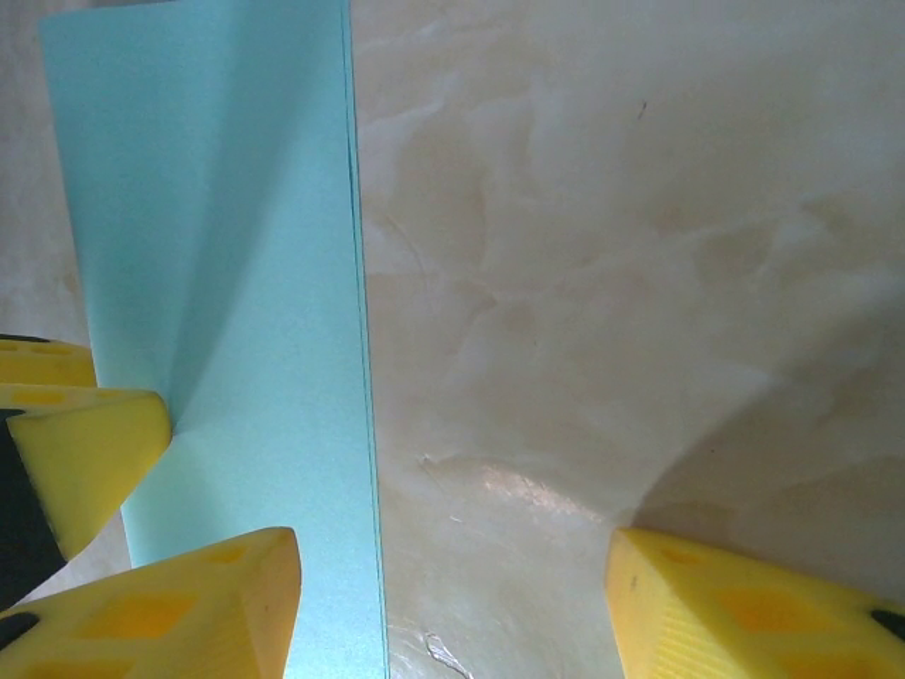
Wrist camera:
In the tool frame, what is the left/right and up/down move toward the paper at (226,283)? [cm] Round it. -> Shift it 6 centimeters to the left and 3 centimeters up.
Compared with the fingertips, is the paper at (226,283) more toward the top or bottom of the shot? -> The paper at (226,283) is nearer the top of the shot than the fingertips.
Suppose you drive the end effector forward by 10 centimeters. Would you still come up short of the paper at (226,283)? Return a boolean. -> False
